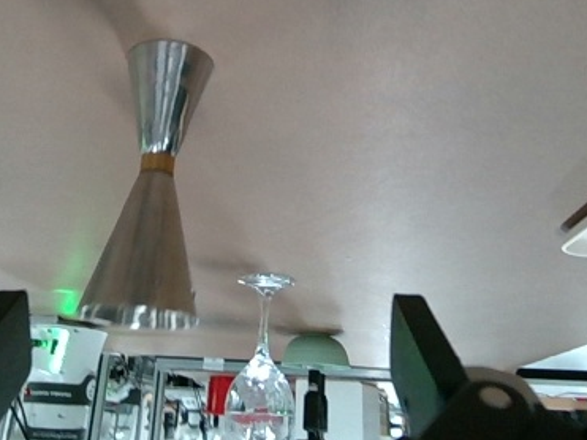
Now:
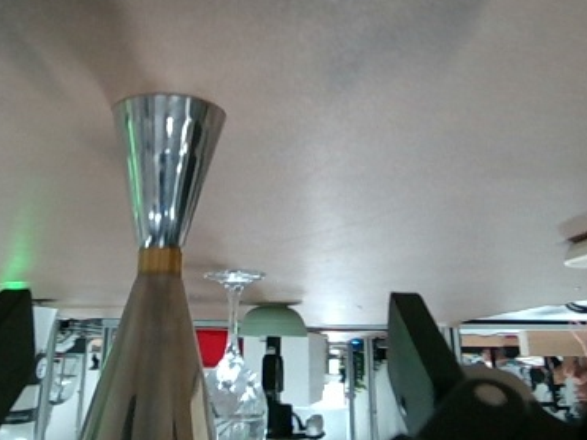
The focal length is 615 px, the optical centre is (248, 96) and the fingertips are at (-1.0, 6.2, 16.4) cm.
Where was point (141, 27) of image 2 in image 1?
out of view
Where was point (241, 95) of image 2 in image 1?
[235, 41]
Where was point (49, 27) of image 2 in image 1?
out of view
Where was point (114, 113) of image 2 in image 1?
[128, 60]
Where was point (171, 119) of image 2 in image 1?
[171, 59]
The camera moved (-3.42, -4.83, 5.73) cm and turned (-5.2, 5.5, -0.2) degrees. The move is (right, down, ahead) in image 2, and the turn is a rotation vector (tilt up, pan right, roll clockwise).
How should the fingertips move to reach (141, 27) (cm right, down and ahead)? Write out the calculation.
Match in image 1: out of view, so can't triangulate
Depth ≈ 16.2 cm
Right of the camera = (x - centre x) × depth / focal length = (141 - 248) × 16.2 / 615 = -2.8 cm
Down from the camera = (y - centre y) × depth / focal length = (27 - 96) × 16.2 / 615 = -1.8 cm
Offset = (right, down, depth) - fingertips = (-2.8, -1.8, 16.2) - (-1.0, 6.2, 16.4) = (-1.8, -8.0, -0.2) cm
Would closing now pinch that exact spot? no
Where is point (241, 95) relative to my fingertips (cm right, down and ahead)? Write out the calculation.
Match in image 1: (235, 41)
Lens distortion: small
Corrected for the turn = (235, 41) rotated by (5.2, -5.5, 0.2) degrees = (175, -17)
Shift in y = -17 - 95 = -112 px
Pixels from centre = -17 - 96 = -113 px
Depth = (focal length × move down - pixels from centre × move ahead) / shift = (615 × (-4.83) - (-113) × 5.73) / (-112) = (-2970.45 - (-647.49)) / (-112) = -2322.96 / (-112) = 20.7 cm
Right of the camera = (x - centre x) × depth / focal length = (241 - 248) × 20.7 / 615 = -0.2 cm
Down from the camera = (y - centre y) × depth / focal length = (95 - 96) × 20.7 / 615 = 0.0 cm
Offset = (right, down, depth) - fingertips = (-0.2, 0.0, 20.7) - (-1.0, 6.2, 16.4) = (0.8, -6.2, 4.3) cm
Would closing now pinch that exact spot? no
